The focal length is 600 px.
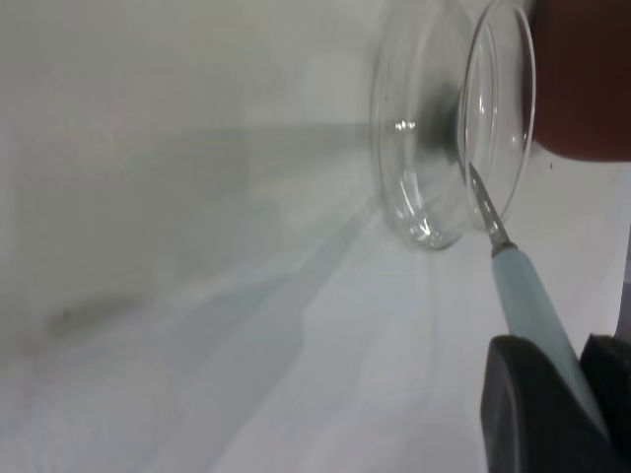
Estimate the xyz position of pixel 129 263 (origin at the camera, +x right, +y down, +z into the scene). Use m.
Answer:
(-0.034, 0.004, 0.108)

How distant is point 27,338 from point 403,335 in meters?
0.14

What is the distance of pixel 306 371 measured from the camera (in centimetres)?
16.3

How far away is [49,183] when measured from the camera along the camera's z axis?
9.3 centimetres

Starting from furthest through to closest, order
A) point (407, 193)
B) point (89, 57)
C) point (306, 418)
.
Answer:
point (407, 193) → point (306, 418) → point (89, 57)

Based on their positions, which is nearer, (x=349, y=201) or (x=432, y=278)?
(x=349, y=201)

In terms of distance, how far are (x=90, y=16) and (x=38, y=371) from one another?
5.6cm

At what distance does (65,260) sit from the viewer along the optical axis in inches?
3.83

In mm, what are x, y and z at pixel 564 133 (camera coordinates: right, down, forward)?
(113, -52, 284)

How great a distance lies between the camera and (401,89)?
187 mm

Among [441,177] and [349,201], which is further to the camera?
[441,177]

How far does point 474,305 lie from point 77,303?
0.690ft

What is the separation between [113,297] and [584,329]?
536 millimetres

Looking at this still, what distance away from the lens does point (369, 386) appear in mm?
197

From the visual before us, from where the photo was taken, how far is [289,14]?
13.6 cm

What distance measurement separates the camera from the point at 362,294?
7.23 inches

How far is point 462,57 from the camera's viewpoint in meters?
0.22

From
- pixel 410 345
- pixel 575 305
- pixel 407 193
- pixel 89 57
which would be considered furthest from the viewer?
pixel 575 305

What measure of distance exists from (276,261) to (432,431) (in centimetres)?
14.3

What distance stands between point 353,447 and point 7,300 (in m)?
0.13

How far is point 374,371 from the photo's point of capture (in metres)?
0.20

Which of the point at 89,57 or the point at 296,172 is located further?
the point at 296,172

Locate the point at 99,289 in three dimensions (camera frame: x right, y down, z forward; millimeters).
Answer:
(-38, 8, 103)
